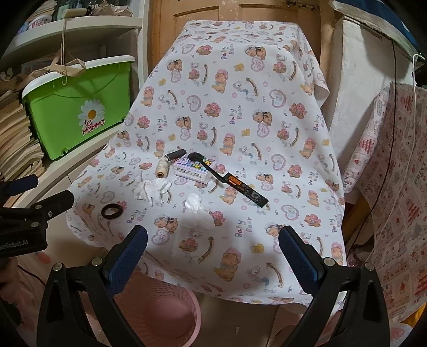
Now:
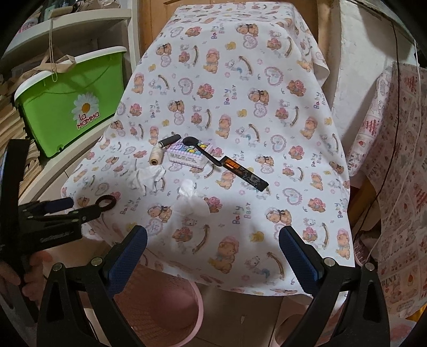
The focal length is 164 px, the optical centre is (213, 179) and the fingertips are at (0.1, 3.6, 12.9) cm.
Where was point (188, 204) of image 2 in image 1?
[194, 217]
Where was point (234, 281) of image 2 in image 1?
[235, 289]
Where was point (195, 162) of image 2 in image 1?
[200, 177]
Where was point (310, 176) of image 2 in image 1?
[307, 194]
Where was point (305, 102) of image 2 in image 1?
[306, 124]
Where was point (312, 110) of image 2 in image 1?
[311, 131]
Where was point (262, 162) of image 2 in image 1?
[262, 180]
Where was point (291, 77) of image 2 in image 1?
[293, 100]
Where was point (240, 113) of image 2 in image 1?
[244, 132]
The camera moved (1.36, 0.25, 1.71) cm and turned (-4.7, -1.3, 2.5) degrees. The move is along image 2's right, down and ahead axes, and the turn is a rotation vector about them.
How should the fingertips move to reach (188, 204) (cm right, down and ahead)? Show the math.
Match in image 1: (194, 217)
Lens distortion: small
Without the rotation = (194, 217) rotated by (4.7, 1.3, -2.5) degrees = (199, 204)
Disparity in x = 199 - 188 = 11 px
Pixels from centre = 199 - 213 = -14 px
Depth = (focal length * move right - pixels from centre * move ahead) / disparity = (164 * 1.36 - (-14) * 1.71) / 11 = (223.04 - (-23.94)) / 11 = 246.98 / 11 = 22.5 cm
Right of the camera = (x - centre x) * depth / focal length = (188 - 213) * 22.5 / 164 = -3.4 cm
Down from the camera = (y - centre y) * depth / focal length = (204 - 179) * 22.5 / 164 = 3.4 cm
Offset = (right, down, depth) - fingertips = (-3.4, 3.4, 22.5) - (0.1, 3.6, 12.9) = (-3.5, -0.2, 9.6) cm
Is that point where the fingertips would close? no
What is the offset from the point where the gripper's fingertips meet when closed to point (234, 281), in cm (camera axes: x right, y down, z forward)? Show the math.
Match in image 1: (235, 289)
Lens distortion: too large to triangulate
Depth ~ 16.1 cm
Right of the camera ~ 2.4 cm
Down from the camera ~ 11.6 cm
Offset = (right, down, depth) - fingertips = (2.4, 11.6, 16.1) - (0.1, 3.6, 12.9) = (2.3, 8.0, 3.2) cm
Is that point where the fingertips would close? no
